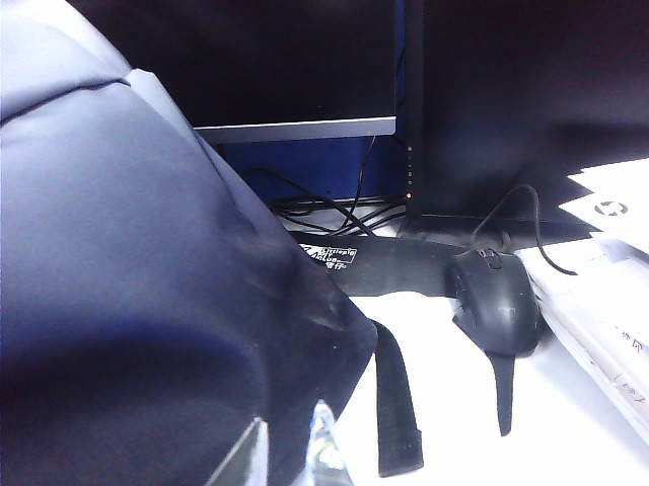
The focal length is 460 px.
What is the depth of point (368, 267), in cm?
46.9
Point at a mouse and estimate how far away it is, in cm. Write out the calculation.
Location: (499, 314)
Edges: (478, 346), (541, 321)
Apparent span = √((541 - 478)² + (346 - 321)²) = 68 px
Actual span ≈ 5.6 cm
Depth = focal length × actual span / apparent span = 460 × 5.6 / 68 = 37.9 cm
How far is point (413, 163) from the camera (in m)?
0.496
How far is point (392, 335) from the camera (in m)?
0.367
